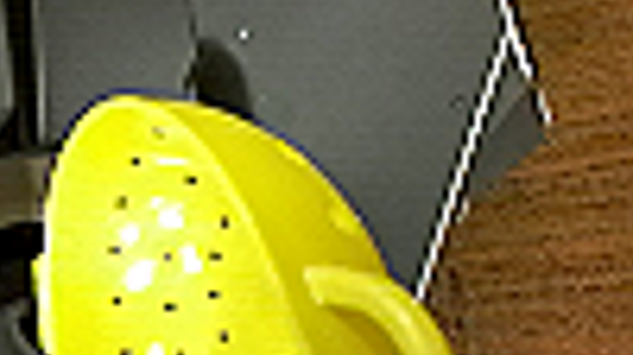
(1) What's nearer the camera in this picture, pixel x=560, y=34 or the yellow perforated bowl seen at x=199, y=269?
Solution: the yellow perforated bowl seen at x=199, y=269
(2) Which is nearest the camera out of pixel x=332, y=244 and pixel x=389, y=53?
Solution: pixel x=332, y=244
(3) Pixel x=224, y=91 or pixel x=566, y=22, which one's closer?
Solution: pixel x=224, y=91
